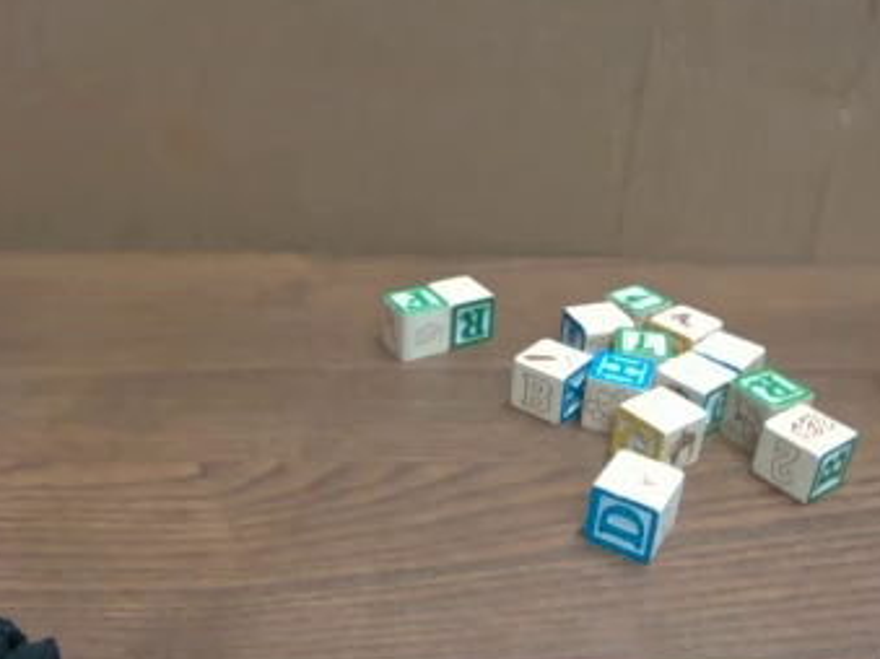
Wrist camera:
object width the small cube at (629,512) - 1.3 in
the small cube at (629,512) distance to camera - 13.5 in
